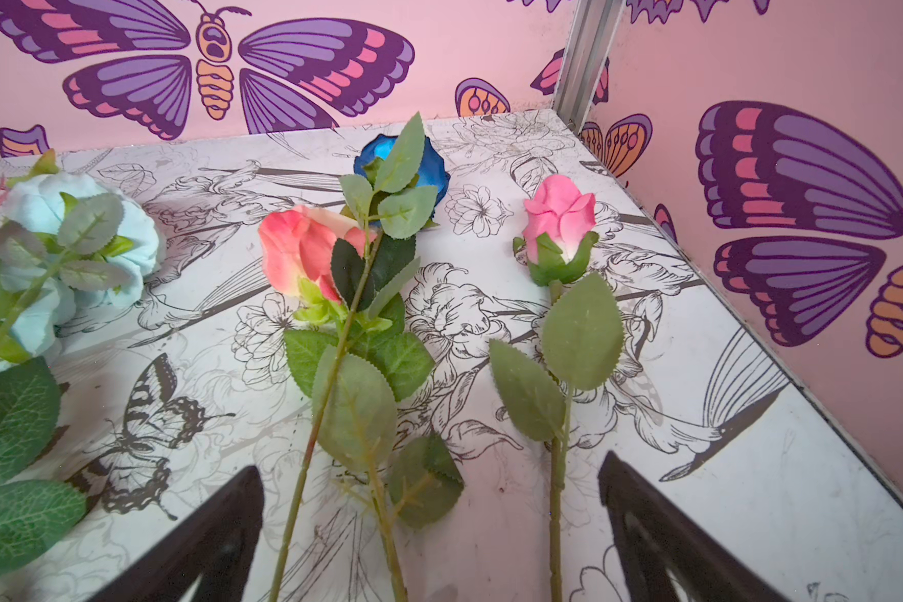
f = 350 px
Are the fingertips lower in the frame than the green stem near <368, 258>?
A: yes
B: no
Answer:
A
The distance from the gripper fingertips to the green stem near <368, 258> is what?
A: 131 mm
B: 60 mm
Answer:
A
